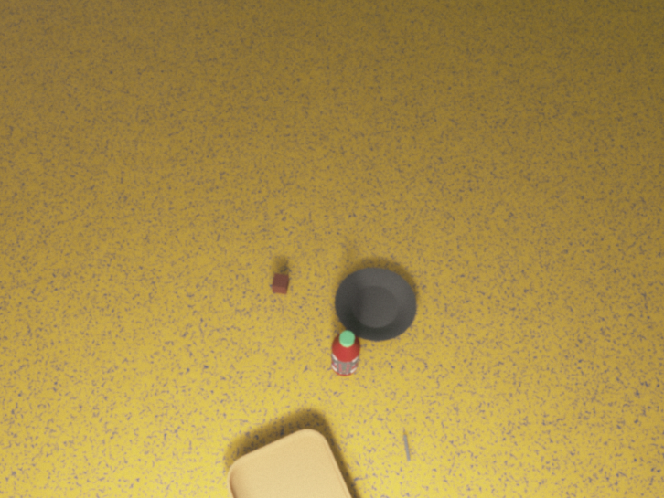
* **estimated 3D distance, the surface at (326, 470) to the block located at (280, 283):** 1.4 feet.
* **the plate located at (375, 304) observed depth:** 4.3 feet.
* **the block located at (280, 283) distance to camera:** 4.3 feet.
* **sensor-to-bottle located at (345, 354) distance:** 3.7 feet.
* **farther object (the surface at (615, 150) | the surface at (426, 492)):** The surface at (615, 150).
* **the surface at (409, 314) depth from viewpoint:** 4.2 feet.
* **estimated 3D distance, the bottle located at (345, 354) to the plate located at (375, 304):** 0.7 feet.
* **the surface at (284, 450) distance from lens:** 3.7 feet.
